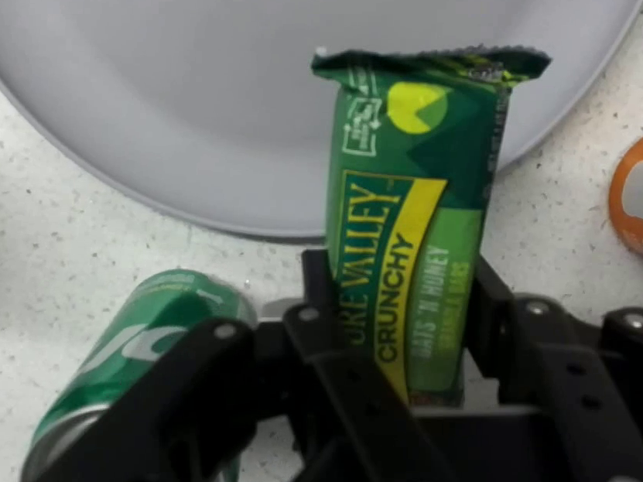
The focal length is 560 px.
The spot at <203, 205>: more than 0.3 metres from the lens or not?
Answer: no
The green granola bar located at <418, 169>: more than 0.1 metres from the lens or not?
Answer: yes
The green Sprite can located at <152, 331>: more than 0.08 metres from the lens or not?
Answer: yes
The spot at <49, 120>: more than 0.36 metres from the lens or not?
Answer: no
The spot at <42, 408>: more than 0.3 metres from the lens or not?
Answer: no
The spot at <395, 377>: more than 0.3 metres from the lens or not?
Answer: no
